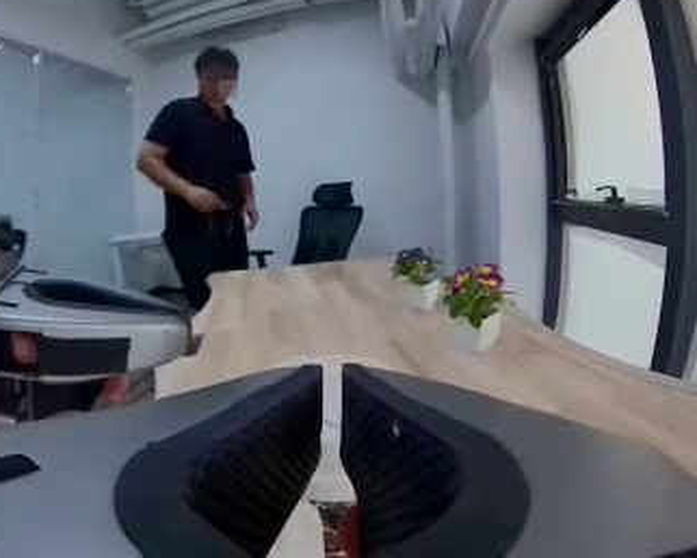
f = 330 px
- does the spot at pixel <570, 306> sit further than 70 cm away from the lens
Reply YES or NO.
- YES
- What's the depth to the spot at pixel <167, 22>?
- about 220 cm
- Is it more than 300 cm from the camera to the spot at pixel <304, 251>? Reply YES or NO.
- NO
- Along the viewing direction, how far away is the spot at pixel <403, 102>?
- about 250 cm
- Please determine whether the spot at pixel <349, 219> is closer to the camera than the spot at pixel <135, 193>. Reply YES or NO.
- YES
